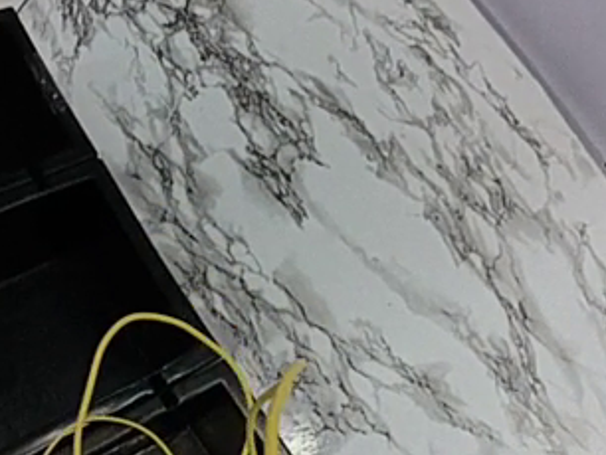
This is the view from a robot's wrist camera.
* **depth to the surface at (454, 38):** 62.2 cm
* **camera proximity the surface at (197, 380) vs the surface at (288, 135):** The surface at (197, 380)
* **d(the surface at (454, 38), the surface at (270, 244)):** 31.0 cm
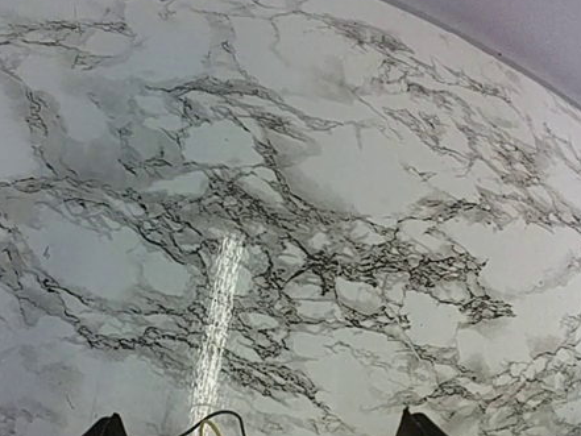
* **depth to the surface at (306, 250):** 31.0 cm
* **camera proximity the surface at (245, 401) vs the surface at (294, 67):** The surface at (245, 401)
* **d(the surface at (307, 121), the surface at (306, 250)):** 10.7 cm
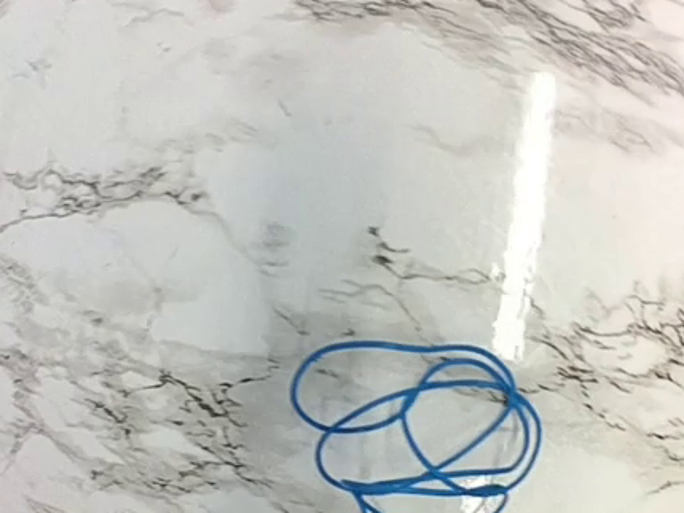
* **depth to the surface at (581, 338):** 16.8 cm
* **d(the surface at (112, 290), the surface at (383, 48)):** 13.3 cm
